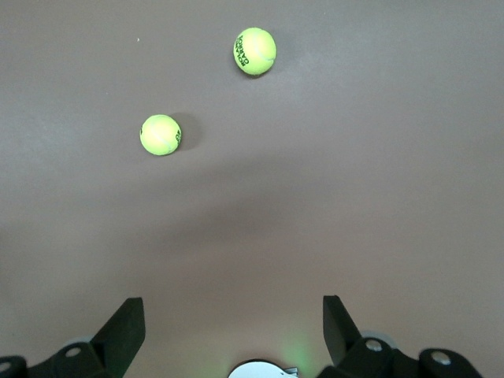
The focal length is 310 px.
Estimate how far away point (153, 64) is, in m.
0.52
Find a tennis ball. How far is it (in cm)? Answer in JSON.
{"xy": [254, 51], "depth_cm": 46.0}
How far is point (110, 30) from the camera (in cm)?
51.0
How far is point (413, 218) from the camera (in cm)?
58.5
